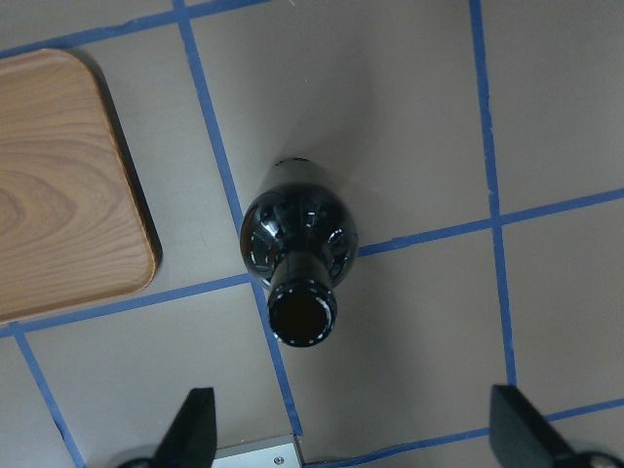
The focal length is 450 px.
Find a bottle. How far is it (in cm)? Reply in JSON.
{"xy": [297, 231], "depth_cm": 25.1}
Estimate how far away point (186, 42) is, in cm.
37.9
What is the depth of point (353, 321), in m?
0.464
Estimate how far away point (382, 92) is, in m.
0.399
